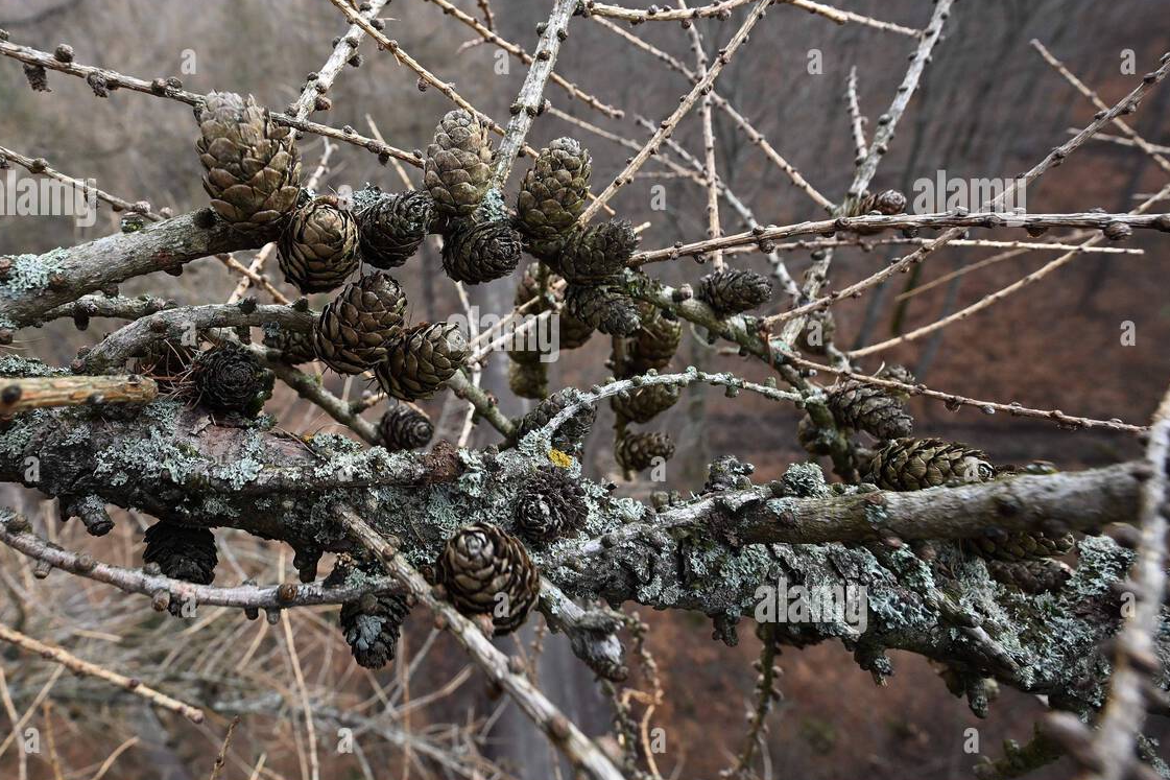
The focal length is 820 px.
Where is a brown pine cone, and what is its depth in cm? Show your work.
Position in the image: (246, 162)
Edges: (219, 92), (272, 230)
Size in pixels = √((272 − 219)² + (230 − 92)²) = 148 px
True size ≈ 3.3 cm
Depth = focal length × true size ÷ size in pixels = 820 × 3.3 ÷ 148 = 18.3 cm
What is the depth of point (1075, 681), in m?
0.210
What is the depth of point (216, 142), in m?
0.180
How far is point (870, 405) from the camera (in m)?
0.241
